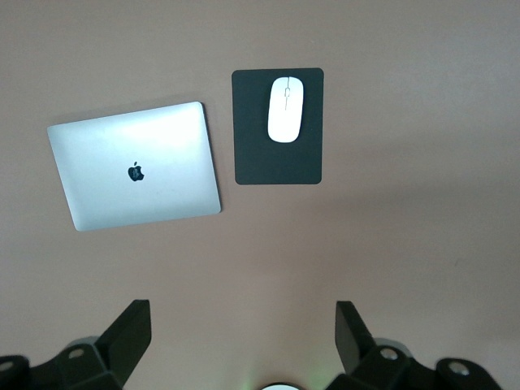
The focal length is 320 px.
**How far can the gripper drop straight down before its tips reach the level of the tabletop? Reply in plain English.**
The drop is 17.7 inches.

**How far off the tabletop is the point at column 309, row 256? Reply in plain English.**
It's 0.0 inches up.

